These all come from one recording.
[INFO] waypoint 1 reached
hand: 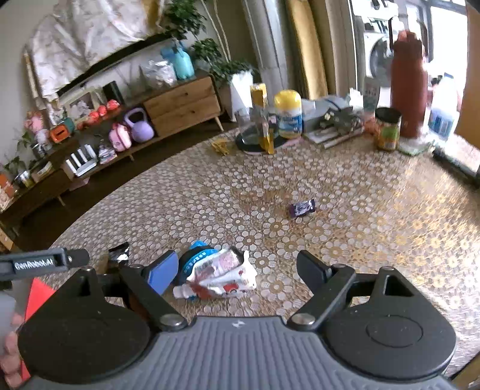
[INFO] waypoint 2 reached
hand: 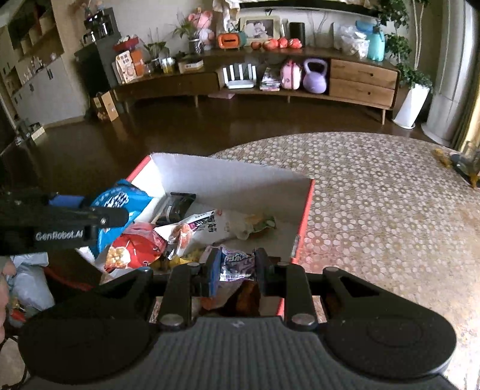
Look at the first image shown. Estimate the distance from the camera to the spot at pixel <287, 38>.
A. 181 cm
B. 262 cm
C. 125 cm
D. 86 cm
C
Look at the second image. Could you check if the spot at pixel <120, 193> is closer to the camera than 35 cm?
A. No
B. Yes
B
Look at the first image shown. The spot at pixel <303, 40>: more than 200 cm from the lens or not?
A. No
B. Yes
A
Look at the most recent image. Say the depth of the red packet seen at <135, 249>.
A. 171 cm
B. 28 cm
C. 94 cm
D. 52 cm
B
